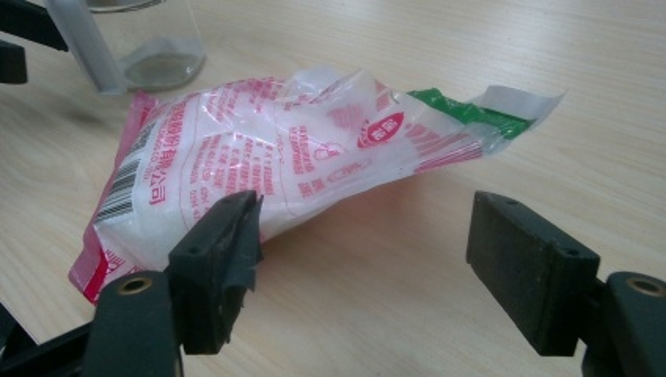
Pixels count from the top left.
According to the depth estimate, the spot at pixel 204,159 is 0.150 m from the camera.
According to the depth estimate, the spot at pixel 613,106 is 0.249 m from the camera.
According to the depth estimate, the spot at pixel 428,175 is 0.214 m from the camera.
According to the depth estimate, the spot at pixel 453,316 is 0.156 m from the camera.
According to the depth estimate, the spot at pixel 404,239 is 0.184 m from the camera.
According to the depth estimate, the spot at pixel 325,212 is 0.197 m from the camera.
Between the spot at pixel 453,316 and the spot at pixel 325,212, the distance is 0.085 m.
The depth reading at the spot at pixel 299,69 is 0.299 m.
